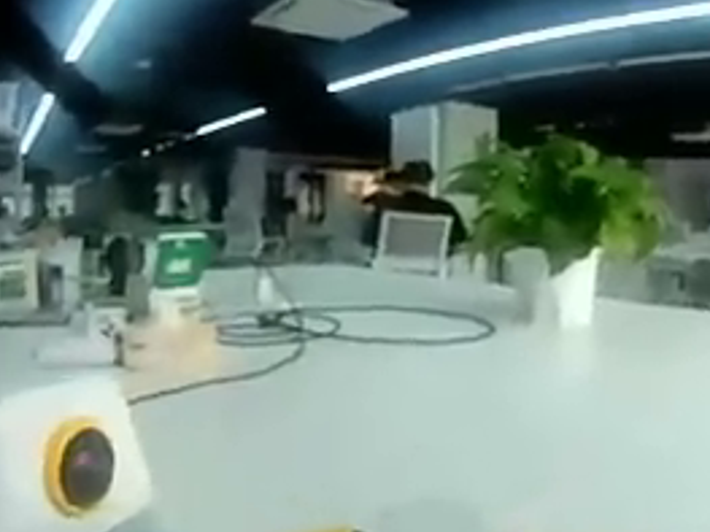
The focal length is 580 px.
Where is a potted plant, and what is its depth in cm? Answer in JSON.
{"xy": [562, 206], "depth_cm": 84.0}
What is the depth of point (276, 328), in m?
0.892
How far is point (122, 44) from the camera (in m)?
4.046
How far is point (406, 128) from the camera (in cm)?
505.0
